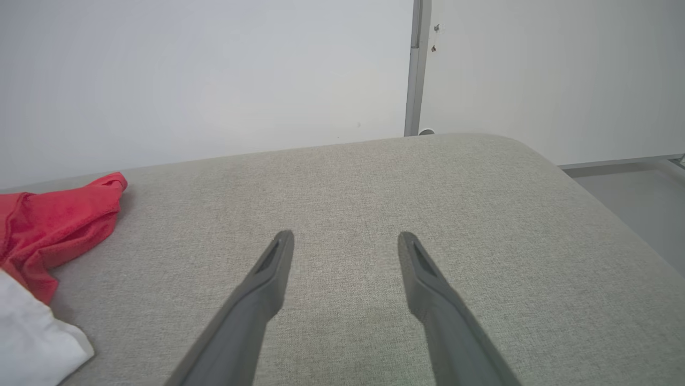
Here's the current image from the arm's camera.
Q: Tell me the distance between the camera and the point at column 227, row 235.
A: 262 mm
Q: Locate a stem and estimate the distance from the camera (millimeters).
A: I can't find the stem in this picture.
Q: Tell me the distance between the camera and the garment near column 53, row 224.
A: 235 mm
